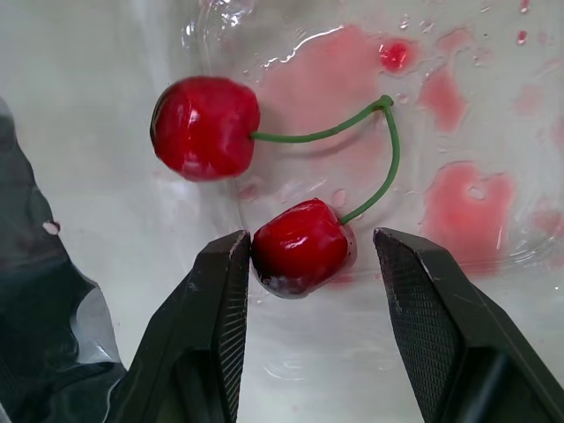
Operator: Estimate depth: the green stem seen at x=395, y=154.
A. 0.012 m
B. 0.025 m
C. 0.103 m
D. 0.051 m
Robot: C
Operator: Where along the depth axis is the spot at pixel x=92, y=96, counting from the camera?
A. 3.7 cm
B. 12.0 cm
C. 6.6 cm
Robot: B
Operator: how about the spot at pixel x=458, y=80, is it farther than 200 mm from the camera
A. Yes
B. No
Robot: B
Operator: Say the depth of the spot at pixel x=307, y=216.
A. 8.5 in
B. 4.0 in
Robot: B
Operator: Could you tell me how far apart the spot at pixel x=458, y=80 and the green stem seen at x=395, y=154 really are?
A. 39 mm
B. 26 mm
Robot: B
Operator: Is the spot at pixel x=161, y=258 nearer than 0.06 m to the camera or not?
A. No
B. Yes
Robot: A
